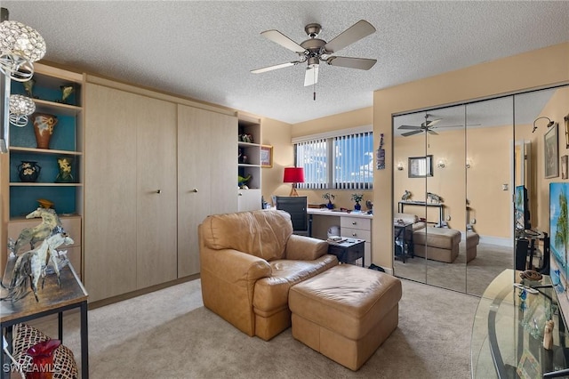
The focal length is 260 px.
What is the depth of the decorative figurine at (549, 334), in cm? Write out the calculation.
Opposite edges: (549, 319), (547, 350)
Physical size ≈ 14.7 cm
Apparent size = sqrt((549 - 547)^2 + (350 - 319)^2) = 31 px
Distance = focal length * physical size / apparent size = 260 * 14.7 / 31 = 123.3 cm
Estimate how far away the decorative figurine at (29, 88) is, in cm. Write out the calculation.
Opposite edges: (28, 80), (32, 97)
Physical size ≈ 16.2 cm
Apparent size = sqrt((32 - 28)^2 + (97 - 80)^2) = 17 px
Distance = focal length * physical size / apparent size = 260 * 16.2 / 17 = 247.8 cm
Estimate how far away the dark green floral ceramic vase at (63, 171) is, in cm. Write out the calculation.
Opposite edges: (64, 157), (64, 183)
Physical size ≈ 26.3 cm
Apparent size = 183 - 157 = 26 px
Distance = focal length * physical size / apparent size = 260 * 26.3 / 26 = 263.0 cm
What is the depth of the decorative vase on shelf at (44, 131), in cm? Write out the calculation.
Opposite edges: (44, 113), (44, 149)
Physical size ≈ 33.6 cm
Apparent size = 149 - 113 = 36 px
Distance = focal length * physical size / apparent size = 260 * 33.6 / 36 = 242.7 cm
